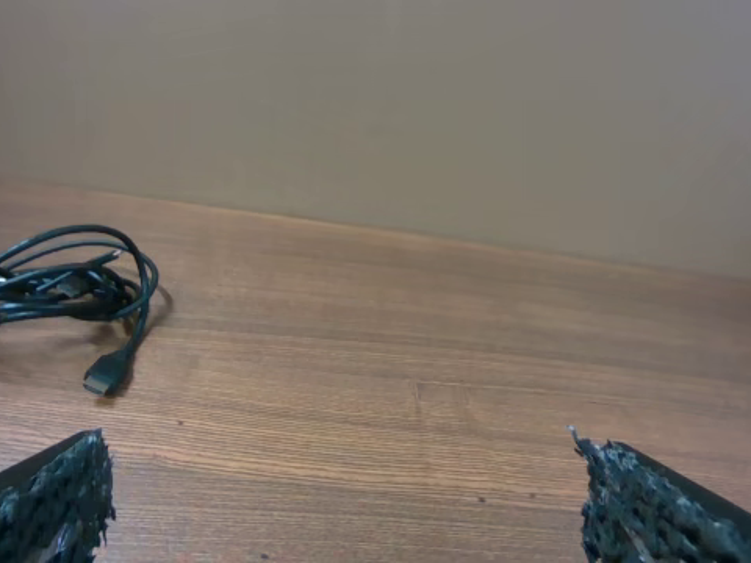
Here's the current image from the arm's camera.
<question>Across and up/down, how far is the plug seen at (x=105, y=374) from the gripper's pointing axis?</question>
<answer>left by 16.5 centimetres, down by 12.5 centimetres</answer>
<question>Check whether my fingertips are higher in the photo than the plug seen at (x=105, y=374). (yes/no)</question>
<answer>no</answer>
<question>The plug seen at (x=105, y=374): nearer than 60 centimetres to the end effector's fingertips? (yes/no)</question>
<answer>yes</answer>
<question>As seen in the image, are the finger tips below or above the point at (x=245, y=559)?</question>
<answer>above</answer>
